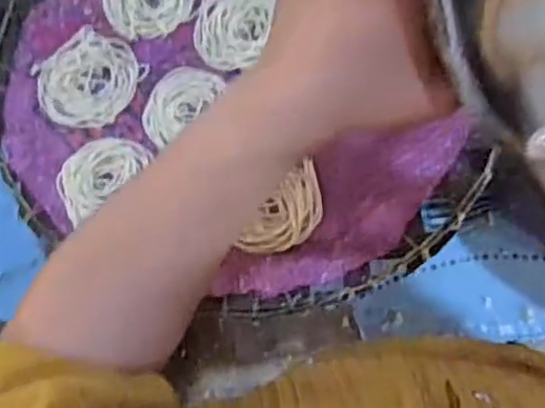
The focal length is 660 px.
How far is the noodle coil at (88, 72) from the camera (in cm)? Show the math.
Edge pixels: (35, 77), (140, 77)
Physical size ≈ 7.9 cm
Size in pixels = 140 - 35 = 105 px
Depth = focal length × physical size / size in pixels = 660 × 7.9 / 105 = 49.7 cm
